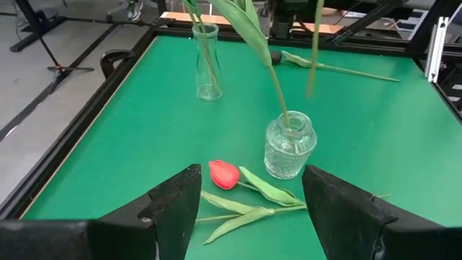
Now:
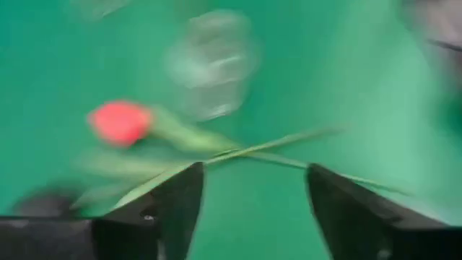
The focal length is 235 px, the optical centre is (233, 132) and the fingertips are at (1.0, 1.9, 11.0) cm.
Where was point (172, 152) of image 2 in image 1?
[254, 199]
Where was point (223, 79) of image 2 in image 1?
[300, 152]
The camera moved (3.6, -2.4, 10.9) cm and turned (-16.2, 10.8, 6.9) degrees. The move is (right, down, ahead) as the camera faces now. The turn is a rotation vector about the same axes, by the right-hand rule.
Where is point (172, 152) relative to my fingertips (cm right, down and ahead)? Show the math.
Same point in image 1: (254, 199)
Lens distortion: small
With the camera's turn undone = (254, 199) rotated by (16.2, -10.8, -6.9) degrees = (213, 131)
Parallax in x = 213 - 172 = 41 px
Pixels from centre = 213 - 233 = -20 px
Depth = (focal length * move right - pixels from centre * move ahead) / parallax = (235 * 3.6 - (-20) * 10.9) / 41 = (846 - (-218)) / 41 = 1064 / 41 = 26.0 cm
Right of the camera = (x - centre x) * depth / focal length = (172 - 233) * 26.0 / 235 = -6.7 cm
Down from the camera = (y - centre y) * depth / focal length = (152 - 132) * 26.0 / 235 = 2.2 cm
Offset = (right, down, depth) - fingertips = (-6.7, 2.2, 26.0) - (1.0, 1.9, 11.0) = (-7.7, 0.3, 15.0) cm
Between the fingers? no
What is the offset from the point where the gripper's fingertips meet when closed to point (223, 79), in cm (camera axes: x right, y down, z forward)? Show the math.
Same point in image 1: (300, 152)
Lens distortion: small
With the camera's turn undone = (300, 152) rotated by (16.2, -10.8, -6.9) degrees = (253, 80)
Parallax in x = 253 - 223 = 30 px
Pixels from centre = 253 - 233 = 20 px
Depth = (focal length * move right - pixels from centre * move ahead) / parallax = (235 * 3.6 - 20 * 10.9) / 30 = (846 - 218) / 30 = 628 / 30 = 20.9 cm
Right of the camera = (x - centre x) * depth / focal length = (223 - 233) * 20.9 / 235 = -0.9 cm
Down from the camera = (y - centre y) * depth / focal length = (79 - 132) * 20.9 / 235 = -4.7 cm
Offset = (right, down, depth) - fingertips = (-0.9, -4.7, 20.9) - (1.0, 1.9, 11.0) = (-1.9, -6.6, 9.9) cm
Between the fingers? no
